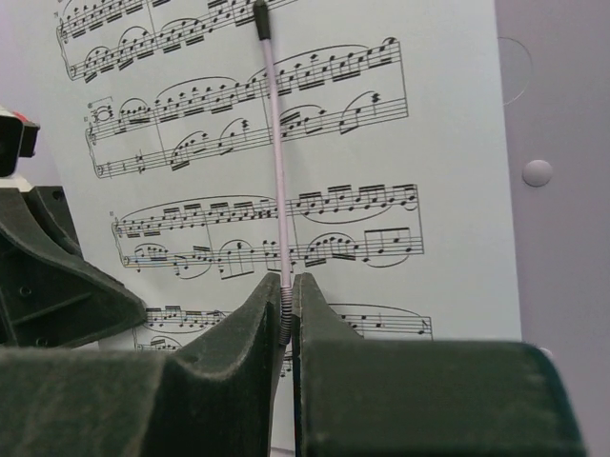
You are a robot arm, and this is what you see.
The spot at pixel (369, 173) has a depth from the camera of 14 centimeters.
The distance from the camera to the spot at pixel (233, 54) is 16 centimeters.
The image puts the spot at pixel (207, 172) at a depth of 17 centimeters.
